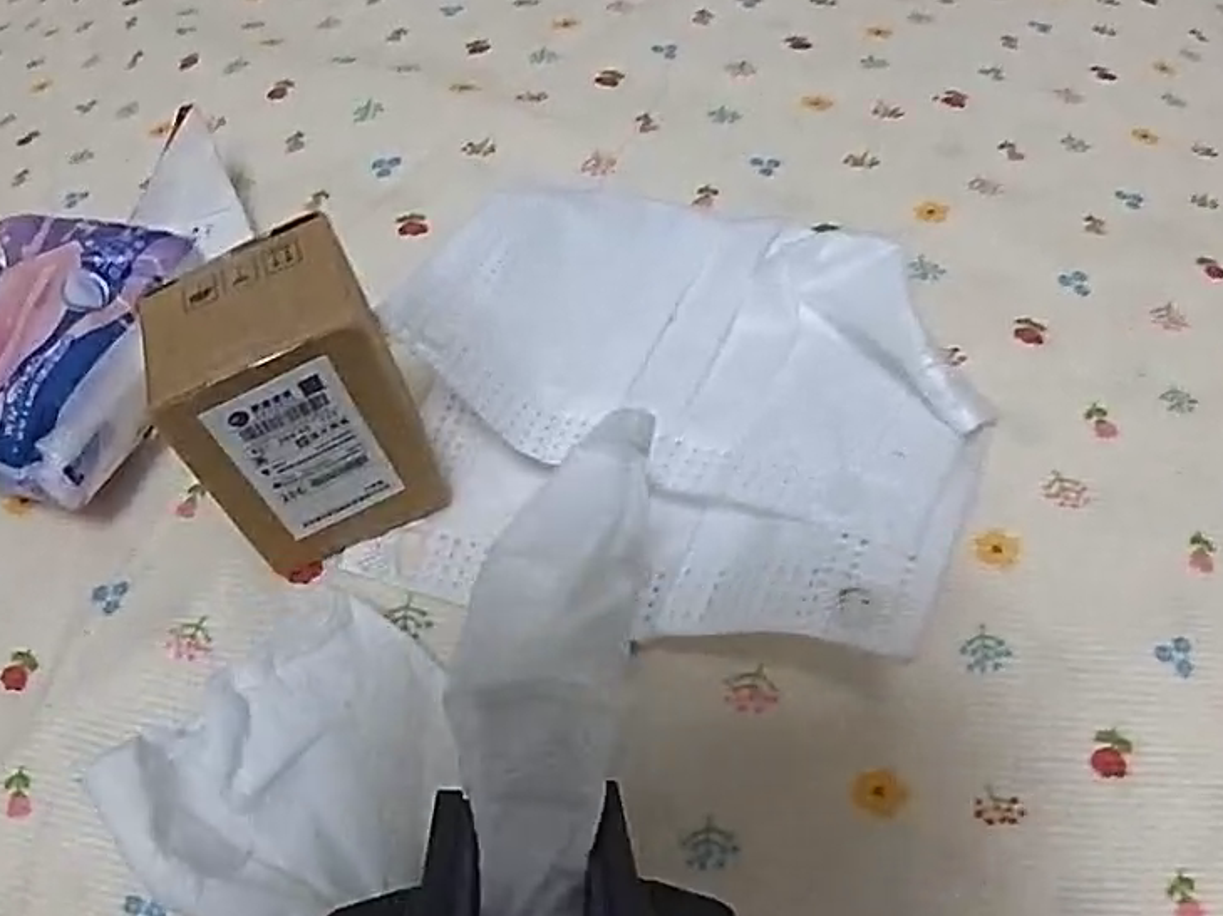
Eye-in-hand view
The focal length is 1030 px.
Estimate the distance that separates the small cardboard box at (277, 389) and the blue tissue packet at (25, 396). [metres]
0.062
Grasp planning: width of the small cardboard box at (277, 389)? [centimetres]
3.2
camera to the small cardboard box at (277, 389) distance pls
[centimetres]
13.3
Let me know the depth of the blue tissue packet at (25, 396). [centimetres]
16.4
